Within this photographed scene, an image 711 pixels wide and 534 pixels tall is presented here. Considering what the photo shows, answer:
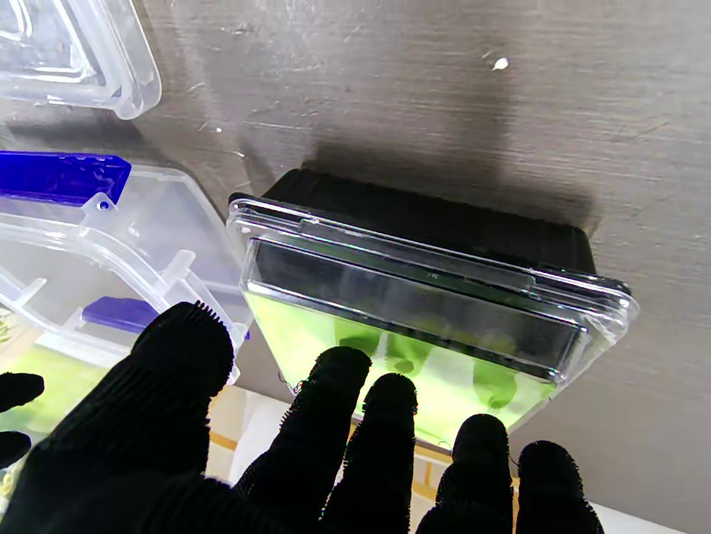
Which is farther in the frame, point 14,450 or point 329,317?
point 14,450

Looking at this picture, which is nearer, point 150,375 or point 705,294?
point 150,375

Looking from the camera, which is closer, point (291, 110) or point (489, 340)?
point (489, 340)

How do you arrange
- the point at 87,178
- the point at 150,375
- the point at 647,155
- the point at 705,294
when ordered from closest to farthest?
the point at 150,375 → the point at 647,155 → the point at 705,294 → the point at 87,178

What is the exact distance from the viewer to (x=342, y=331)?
15.1 centimetres

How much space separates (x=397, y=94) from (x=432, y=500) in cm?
40.2

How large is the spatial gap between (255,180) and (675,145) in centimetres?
16.6

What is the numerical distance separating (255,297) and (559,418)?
0.23m

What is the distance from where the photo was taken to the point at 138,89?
17.1 cm

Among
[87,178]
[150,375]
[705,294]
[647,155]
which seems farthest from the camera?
[87,178]

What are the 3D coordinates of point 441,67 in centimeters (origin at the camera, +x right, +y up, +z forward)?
(2.7, 6.2, 12.9)

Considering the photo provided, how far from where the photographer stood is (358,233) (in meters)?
0.14

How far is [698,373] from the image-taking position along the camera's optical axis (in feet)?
0.63

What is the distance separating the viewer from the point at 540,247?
5.52 inches

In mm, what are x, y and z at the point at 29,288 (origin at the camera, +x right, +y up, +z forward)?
(-250, -16, 308)

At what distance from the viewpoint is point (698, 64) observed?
0.10 meters

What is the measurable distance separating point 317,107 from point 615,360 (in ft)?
0.63

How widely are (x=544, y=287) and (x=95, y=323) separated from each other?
327 millimetres

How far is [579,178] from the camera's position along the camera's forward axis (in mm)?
140

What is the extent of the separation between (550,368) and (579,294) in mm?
26

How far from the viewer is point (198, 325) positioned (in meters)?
0.09

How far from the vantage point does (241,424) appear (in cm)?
48.0

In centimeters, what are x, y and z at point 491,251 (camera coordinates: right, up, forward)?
(4.3, 0.5, 12.9)
